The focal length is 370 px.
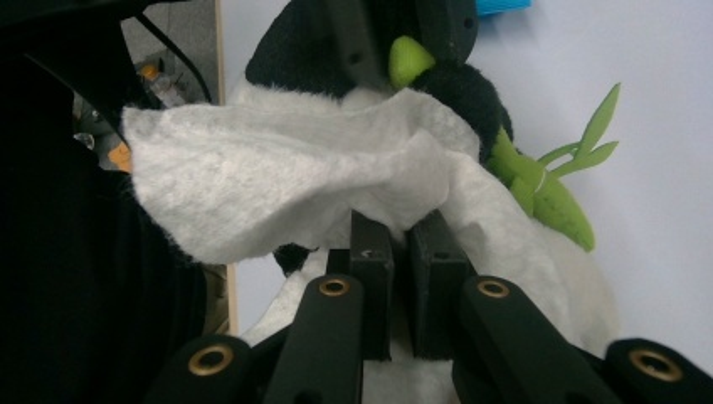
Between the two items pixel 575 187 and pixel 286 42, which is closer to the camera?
pixel 286 42

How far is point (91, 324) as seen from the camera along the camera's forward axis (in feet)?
0.891

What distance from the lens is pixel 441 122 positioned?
0.087 metres

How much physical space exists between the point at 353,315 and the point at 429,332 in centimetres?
2.3

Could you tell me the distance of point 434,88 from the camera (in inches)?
4.12

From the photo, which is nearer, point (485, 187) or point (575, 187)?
point (485, 187)

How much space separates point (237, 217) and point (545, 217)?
128mm

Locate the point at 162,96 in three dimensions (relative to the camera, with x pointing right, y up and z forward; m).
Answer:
(-0.598, 0.325, 1.121)

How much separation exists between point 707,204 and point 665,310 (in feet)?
0.239

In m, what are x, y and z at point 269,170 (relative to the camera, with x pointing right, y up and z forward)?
(-0.015, 0.006, 0.065)

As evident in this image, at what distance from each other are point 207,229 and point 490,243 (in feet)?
0.203

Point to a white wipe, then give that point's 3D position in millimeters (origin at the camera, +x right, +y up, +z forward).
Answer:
[278,191], at (-14, 2, 67)

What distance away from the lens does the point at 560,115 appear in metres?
0.255

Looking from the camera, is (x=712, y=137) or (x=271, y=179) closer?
(x=271, y=179)

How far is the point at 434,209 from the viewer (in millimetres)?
92

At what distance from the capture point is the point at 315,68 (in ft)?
0.426

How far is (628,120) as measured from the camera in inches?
9.64

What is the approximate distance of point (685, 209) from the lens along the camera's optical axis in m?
0.215
